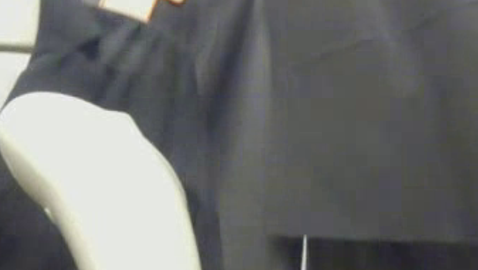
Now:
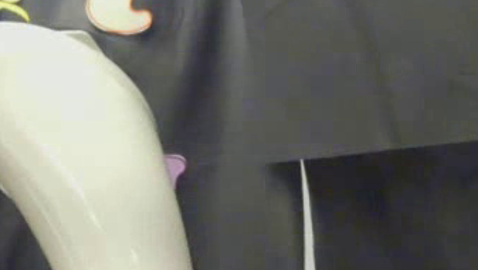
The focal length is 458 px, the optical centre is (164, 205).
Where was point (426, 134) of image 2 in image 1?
out of view
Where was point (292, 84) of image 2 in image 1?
[329, 144]
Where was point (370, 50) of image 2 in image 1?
[458, 120]
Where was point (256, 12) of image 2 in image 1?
[289, 55]
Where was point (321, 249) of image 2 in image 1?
out of view
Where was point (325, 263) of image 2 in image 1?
out of view
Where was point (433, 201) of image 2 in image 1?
out of view
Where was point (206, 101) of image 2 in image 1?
[200, 148]
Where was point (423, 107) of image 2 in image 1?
out of view
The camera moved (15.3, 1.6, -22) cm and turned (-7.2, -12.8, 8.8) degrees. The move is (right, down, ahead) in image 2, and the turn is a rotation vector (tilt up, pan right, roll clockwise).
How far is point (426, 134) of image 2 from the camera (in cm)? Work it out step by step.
Match in image 1: out of view, so can't triangulate
Estimated depth: about 54.5 cm
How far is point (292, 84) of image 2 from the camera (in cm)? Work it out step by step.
Match in image 1: (329, 144)
Lens distortion: too large to triangulate
Estimated depth: about 85.8 cm
